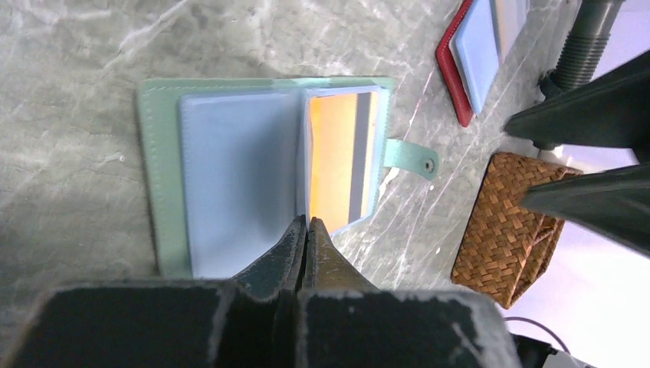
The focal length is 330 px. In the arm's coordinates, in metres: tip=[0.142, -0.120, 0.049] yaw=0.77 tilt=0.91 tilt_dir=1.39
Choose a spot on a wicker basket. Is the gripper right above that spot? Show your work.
Wicker basket: pixel (510, 237)
Going straight down, the gripper lands at: (261, 199)
Offset right in the image: about 0.321 m
Offset up in the image: about -0.143 m
Image right, in the arm's axes = (cos(yaw), sin(yaw)) = (cos(0.77), sin(0.77)) = (0.718, 0.696)
Image up, in the arm's axes = (-sin(yaw), cos(yaw)) = (-0.696, 0.718)
Move = offset right * image right + offset up * image up = 0.321 * (0.718, 0.696) + (-0.143) * (-0.696, 0.718) = (0.330, 0.121) m
Target = tip + move = (0.142, -0.120) + (0.330, 0.121) = (0.472, 0.001) m
Length of the move = sqrt(0.330^2 + 0.121^2) = 0.351 m
Lined up (within 0.02 m)? 0.351 >= 0.02, so no
